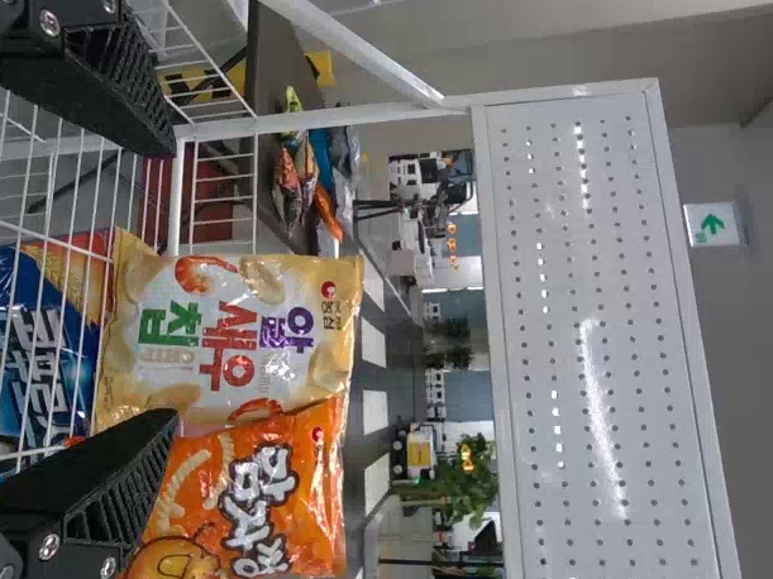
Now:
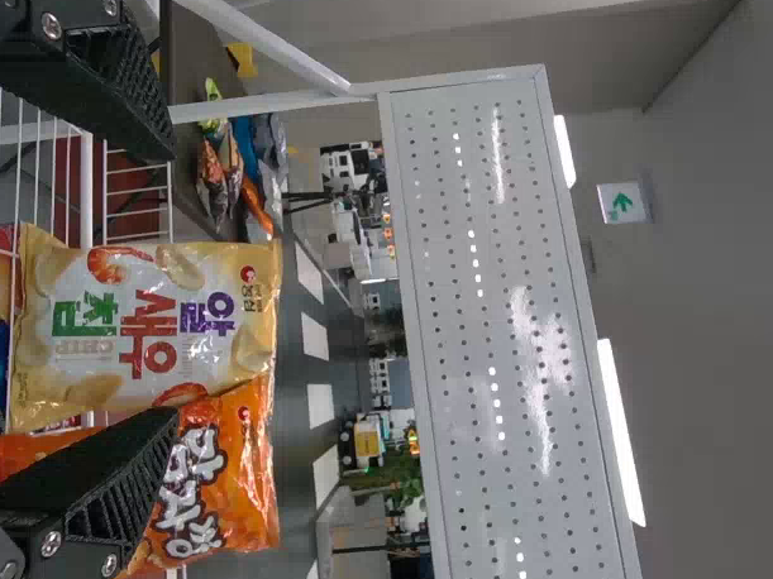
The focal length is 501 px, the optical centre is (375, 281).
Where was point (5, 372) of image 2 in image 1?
[93, 374]
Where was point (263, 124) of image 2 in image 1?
[339, 132]
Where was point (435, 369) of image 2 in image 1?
[521, 404]
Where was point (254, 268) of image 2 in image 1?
[335, 284]
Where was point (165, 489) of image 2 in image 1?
[236, 507]
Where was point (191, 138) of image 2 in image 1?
[271, 147]
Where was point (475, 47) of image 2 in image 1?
[558, 57]
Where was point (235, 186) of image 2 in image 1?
[309, 193]
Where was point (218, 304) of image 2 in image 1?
[297, 319]
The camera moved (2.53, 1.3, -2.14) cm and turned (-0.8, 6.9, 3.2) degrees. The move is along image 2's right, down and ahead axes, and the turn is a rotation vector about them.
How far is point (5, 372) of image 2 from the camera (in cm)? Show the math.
In image 1: (93, 374)
Lens distortion: small
With the camera's turn undone = (93, 374) rotated by (0.8, -6.9, -3.2) degrees = (14, 392)
Parallax in y = 392 - 372 = 20 px
Pixels from centre = 392 - 281 = 111 px
Depth = (focal length * move down - pixels from centre * move ahead) / parallax = (501 * 1.3 - 111 * (-2.14)) / 20 = (651.3 - (-237.54)) / 20 = 888.84 / 20 = 44.4 cm
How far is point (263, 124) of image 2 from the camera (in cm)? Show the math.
In image 1: (339, 132)
Lens distortion: small
With the camera's turn undone = (339, 132) rotated by (0.8, -6.9, -3.2) degrees = (269, 126)
Parallax in x = 269 - 263 = 6 px, too small to triangulate
Depth by eye: about 172.3 cm
